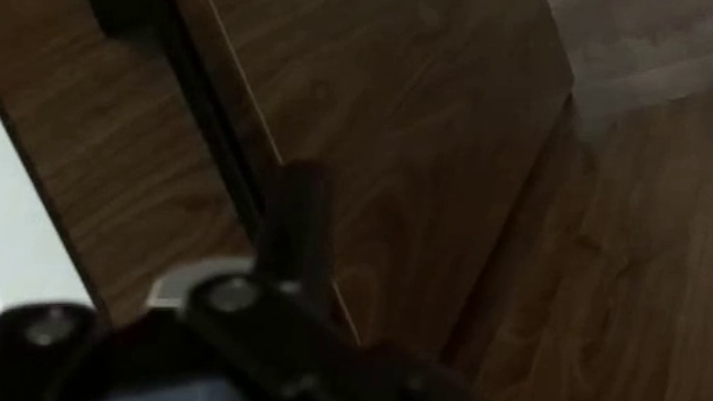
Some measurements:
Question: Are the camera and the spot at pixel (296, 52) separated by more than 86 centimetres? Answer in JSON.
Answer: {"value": false}

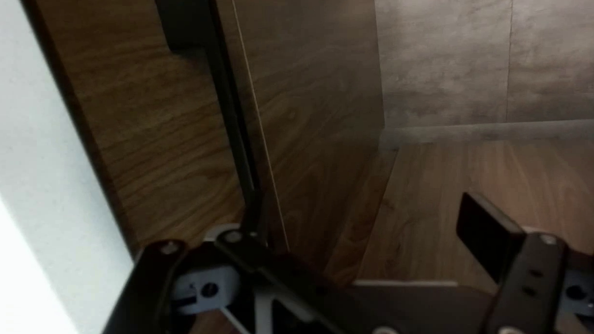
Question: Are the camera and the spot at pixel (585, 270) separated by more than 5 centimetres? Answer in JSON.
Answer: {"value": true}

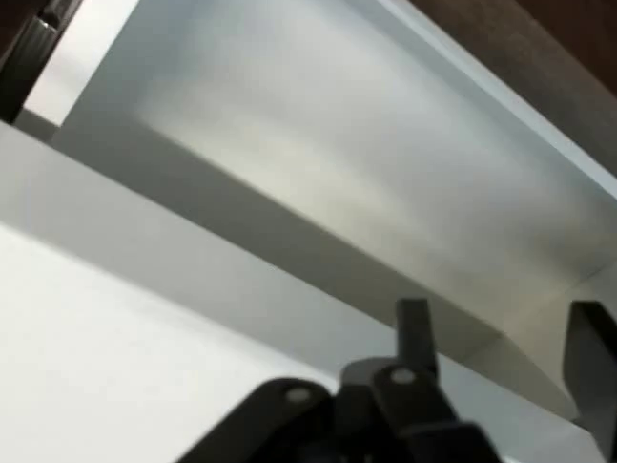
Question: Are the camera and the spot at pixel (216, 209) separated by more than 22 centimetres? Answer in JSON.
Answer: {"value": true}

